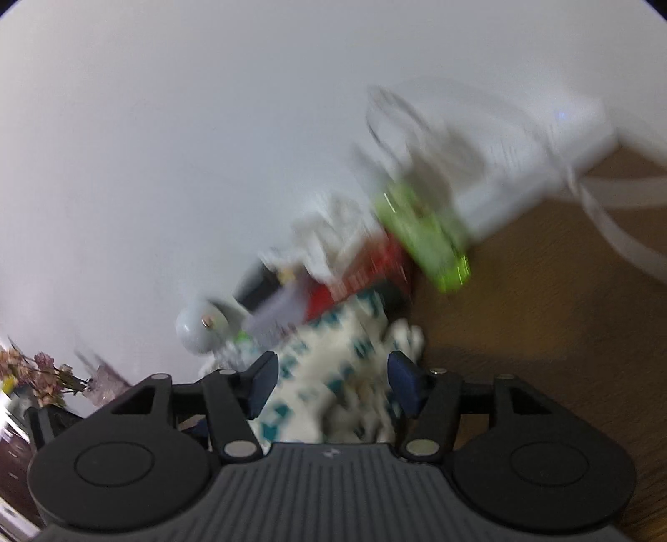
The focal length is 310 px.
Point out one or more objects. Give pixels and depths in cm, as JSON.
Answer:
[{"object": "white power strip", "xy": [542, 159], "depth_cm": 18.8}, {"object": "green bottle", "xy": [425, 238], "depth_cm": 22.2}]

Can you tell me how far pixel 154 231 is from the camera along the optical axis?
39.9cm

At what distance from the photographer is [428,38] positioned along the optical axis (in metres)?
0.19

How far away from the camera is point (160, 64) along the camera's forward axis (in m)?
0.24

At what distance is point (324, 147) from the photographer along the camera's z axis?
0.924 feet

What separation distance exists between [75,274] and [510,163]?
80.0 cm

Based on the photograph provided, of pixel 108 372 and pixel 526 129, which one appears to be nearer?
pixel 526 129

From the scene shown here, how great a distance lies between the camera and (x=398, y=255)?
0.25m

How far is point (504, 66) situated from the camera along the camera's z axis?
18.9 cm

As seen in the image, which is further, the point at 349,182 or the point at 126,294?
the point at 126,294

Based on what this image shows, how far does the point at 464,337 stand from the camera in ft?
0.55

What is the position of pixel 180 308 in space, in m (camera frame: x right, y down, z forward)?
(-0.263, 0.042, 0.492)

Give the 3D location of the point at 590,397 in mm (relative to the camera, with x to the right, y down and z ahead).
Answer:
(100, 44, 85)

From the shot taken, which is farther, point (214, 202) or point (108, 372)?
point (108, 372)

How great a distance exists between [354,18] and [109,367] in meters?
1.07

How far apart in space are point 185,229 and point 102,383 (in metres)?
0.74

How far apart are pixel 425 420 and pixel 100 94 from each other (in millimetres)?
485

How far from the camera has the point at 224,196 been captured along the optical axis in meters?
0.34
